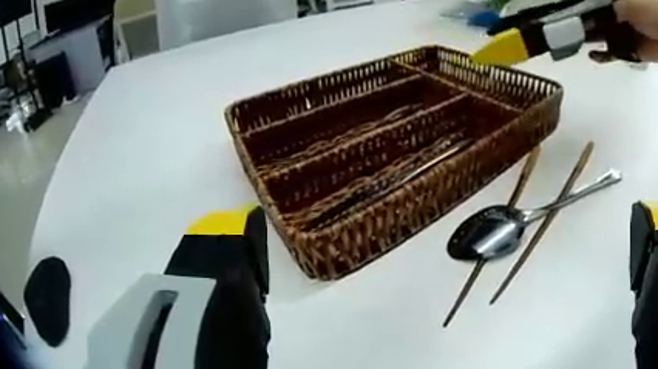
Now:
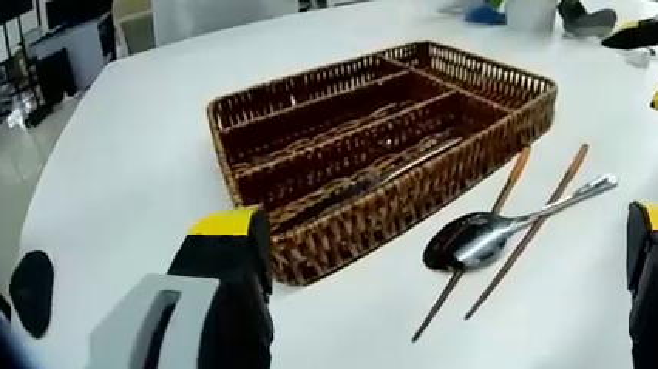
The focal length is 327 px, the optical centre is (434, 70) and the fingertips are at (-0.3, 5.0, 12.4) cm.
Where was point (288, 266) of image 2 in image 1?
[322, 261]
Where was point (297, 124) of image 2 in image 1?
[315, 127]
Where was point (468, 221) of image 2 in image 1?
[485, 215]
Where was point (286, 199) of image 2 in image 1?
[311, 199]
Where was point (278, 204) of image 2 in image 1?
[304, 204]
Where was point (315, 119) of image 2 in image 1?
[333, 122]
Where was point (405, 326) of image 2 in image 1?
[433, 314]
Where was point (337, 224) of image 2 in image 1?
[370, 220]
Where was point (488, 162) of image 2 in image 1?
[502, 160]
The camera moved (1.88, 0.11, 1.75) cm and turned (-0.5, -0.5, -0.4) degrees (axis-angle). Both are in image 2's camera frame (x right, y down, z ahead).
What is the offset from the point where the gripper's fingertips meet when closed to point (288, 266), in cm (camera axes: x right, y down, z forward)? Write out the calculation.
Match in image 1: (322, 261)
Lens distortion: too large to triangulate
Depth by eye ≈ 16.5 cm
Right of the camera ≈ -9.3 cm
Down from the camera ≈ 12.4 cm
Offset = (right, down, depth) - fingertips = (-9.3, 12.4, 16.5) - (-0.3, 5.0, 12.4) = (-9.0, 7.4, 4.1) cm
Between the fingers? no
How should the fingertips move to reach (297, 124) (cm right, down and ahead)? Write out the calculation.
Match in image 1: (315, 127)
Lens distortion: too large to triangulate
Depth by eye ≈ 33.0 cm
Right of the camera ≈ -15.0 cm
Down from the camera ≈ 5.8 cm
Offset = (right, down, depth) - fingertips = (-15.0, 5.8, 33.0) - (-0.3, 5.0, 12.4) = (-14.7, 0.8, 20.6) cm
Between the fingers? no
